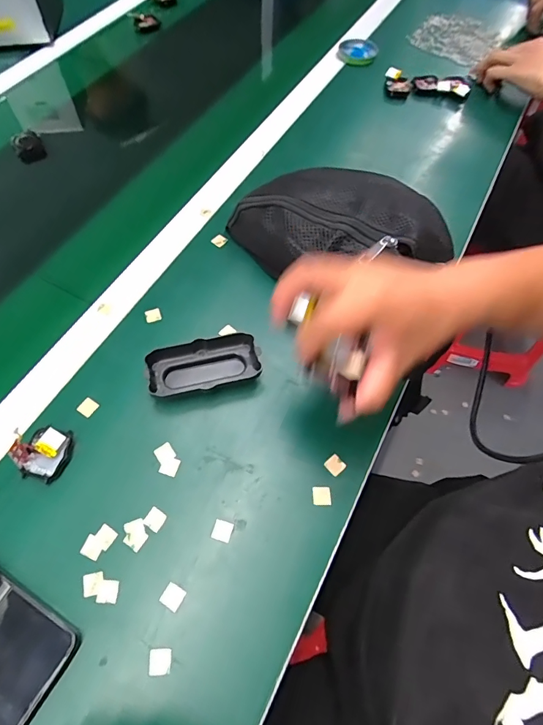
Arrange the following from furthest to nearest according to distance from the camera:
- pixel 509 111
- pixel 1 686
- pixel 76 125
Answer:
1. pixel 76 125
2. pixel 509 111
3. pixel 1 686

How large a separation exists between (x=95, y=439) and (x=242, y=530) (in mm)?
161

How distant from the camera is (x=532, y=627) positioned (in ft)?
0.81

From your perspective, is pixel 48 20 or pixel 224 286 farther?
pixel 48 20

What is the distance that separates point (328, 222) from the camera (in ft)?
1.39

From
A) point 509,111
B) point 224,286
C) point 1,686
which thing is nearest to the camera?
point 1,686

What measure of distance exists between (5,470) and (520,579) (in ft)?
1.35

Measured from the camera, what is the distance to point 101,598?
326 millimetres

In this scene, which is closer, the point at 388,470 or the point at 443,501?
the point at 443,501

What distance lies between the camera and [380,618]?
389 millimetres

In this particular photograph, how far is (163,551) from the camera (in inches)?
13.59

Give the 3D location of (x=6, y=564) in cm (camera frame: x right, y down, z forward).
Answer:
(-21.8, 16.5, 33.2)

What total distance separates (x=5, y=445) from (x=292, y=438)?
26.8 cm

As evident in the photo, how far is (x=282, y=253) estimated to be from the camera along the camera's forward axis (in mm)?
447

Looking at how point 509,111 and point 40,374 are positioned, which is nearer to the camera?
point 40,374

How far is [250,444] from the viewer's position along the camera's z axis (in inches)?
15.44

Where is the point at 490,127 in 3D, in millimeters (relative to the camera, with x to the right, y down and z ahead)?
(338, -365, 653)

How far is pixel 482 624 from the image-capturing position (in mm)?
278

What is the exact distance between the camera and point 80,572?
333 mm

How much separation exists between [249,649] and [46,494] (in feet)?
0.70

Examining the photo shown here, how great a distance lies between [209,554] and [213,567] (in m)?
0.01

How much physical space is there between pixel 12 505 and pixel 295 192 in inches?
16.09

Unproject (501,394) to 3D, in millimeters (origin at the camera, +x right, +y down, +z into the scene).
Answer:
(690, 96, 1279)
